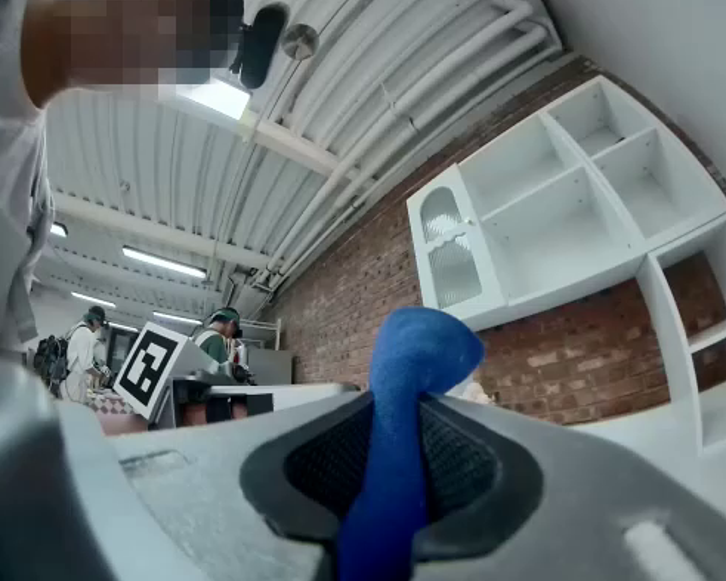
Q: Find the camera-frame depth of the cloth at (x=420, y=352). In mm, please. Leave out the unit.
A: 112
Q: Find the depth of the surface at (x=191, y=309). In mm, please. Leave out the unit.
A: 4407
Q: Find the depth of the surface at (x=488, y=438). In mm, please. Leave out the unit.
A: 57
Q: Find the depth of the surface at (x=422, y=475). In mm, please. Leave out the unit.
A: 89
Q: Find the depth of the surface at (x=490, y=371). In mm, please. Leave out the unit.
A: 841
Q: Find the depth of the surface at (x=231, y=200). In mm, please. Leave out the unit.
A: 2219
